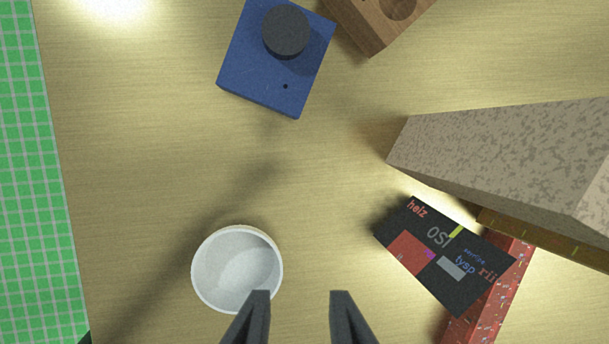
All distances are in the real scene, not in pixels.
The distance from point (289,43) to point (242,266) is 21.5 centimeters.
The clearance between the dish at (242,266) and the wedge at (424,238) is 10.1 centimeters.
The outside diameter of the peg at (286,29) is 3.8 centimeters.
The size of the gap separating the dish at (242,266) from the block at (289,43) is 10.9 centimeters.
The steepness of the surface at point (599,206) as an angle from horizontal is 0°.
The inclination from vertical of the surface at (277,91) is 90°.
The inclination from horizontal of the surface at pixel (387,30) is 0°.
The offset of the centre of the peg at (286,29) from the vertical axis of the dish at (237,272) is 21.2 centimeters.
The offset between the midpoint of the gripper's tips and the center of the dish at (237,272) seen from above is 8.3 centimeters.
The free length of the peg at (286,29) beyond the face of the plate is 1.9 centimeters.
